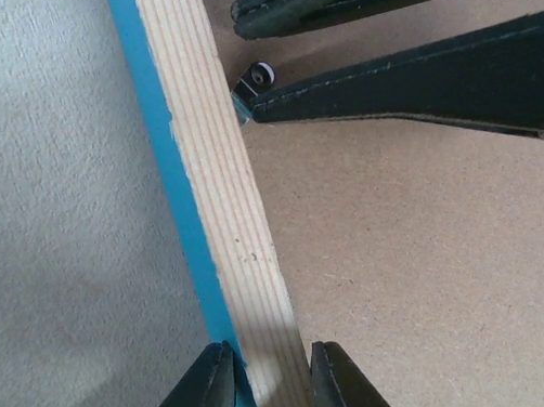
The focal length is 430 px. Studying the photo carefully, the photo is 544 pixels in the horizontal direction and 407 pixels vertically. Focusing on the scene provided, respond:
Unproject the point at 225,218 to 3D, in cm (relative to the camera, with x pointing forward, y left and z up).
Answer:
(8.7, 0.9, -0.3)

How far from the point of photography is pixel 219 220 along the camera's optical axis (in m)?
0.086

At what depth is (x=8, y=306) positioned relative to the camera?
0.086m

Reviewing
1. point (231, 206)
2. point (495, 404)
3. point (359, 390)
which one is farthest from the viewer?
point (495, 404)

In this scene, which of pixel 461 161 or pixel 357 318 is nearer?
pixel 357 318

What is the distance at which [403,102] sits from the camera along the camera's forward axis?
7.4cm

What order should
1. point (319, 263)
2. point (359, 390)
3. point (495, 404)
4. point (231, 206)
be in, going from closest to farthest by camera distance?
point (359, 390) → point (231, 206) → point (319, 263) → point (495, 404)

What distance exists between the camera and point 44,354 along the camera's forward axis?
8.7 cm

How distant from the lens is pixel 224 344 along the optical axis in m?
0.089

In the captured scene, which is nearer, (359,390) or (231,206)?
(359,390)

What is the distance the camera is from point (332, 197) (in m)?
0.123

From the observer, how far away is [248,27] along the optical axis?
0.310 ft

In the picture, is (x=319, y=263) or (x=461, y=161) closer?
(x=319, y=263)

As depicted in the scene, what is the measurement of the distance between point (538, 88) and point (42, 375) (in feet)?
0.344

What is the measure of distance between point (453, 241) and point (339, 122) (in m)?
0.058

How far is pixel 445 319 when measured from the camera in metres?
0.138

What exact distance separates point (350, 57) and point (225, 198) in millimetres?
73

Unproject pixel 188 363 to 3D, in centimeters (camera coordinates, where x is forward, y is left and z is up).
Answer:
(10.0, 2.0, -3.9)

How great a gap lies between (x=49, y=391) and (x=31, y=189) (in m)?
0.043

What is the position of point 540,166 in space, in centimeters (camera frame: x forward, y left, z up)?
(16.9, -10.7, 1.5)

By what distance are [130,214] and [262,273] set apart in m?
0.035

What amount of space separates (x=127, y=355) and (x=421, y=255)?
9.2 centimetres

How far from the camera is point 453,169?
14.7 cm
